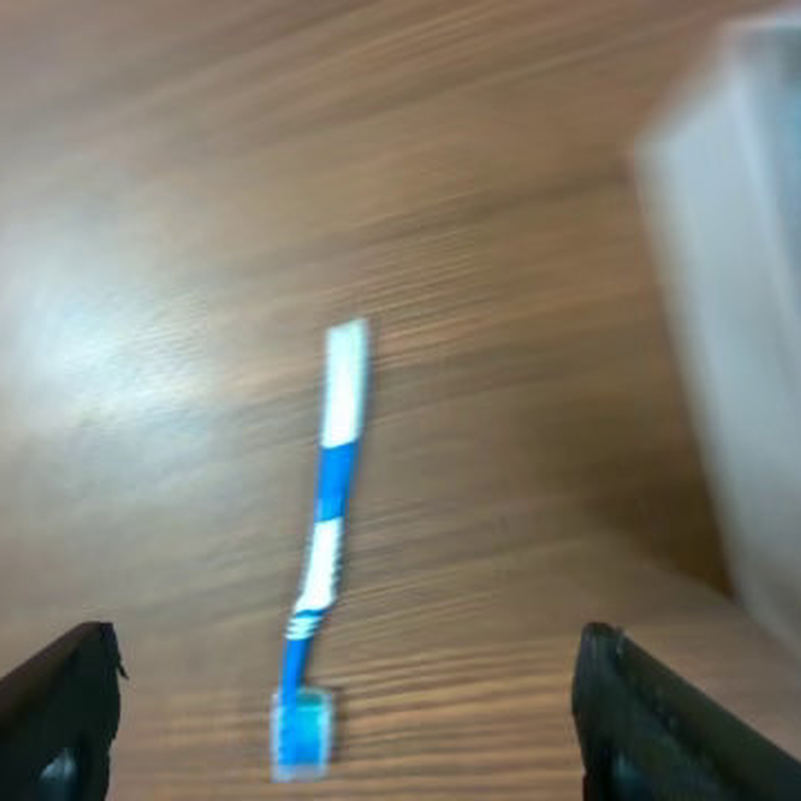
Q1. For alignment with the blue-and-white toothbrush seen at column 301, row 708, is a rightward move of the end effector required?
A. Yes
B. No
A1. B

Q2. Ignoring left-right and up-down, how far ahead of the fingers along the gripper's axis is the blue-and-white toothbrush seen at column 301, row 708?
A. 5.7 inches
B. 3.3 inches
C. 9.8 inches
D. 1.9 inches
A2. A

